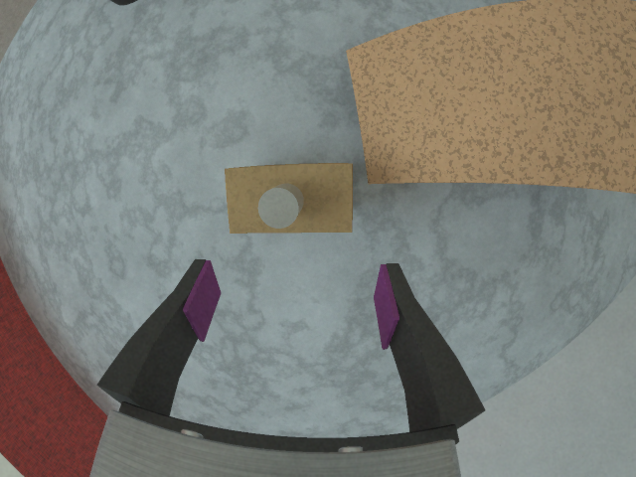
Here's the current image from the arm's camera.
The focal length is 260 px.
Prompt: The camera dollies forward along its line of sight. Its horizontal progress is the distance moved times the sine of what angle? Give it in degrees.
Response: 17 deg

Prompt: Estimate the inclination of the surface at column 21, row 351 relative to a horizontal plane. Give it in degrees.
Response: 90 deg

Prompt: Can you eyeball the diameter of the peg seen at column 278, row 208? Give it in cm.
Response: 2 centimeters

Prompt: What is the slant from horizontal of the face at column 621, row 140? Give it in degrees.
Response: 44 deg

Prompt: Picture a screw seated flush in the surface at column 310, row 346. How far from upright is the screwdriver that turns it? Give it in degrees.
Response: 0 deg

